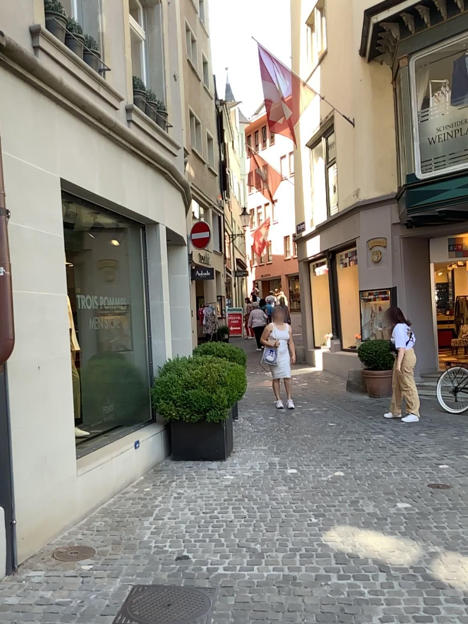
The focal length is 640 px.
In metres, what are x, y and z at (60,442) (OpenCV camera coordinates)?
(-1.29, 0.97, 4.72)

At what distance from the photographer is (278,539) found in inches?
175

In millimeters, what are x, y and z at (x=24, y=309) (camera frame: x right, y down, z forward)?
(-1467, -15, 4475)

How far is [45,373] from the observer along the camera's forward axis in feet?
15.2

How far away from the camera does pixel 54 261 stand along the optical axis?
4801 mm

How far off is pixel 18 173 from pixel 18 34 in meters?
0.95

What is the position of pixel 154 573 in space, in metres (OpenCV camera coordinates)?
(-0.50, 1.63, 3.95)

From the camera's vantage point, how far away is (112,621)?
3.32m

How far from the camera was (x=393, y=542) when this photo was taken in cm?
432

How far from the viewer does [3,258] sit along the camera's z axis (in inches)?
155

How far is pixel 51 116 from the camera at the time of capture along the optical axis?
4924 millimetres

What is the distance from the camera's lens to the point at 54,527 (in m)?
4.61

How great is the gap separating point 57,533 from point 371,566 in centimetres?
225

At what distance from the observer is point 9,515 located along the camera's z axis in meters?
3.95
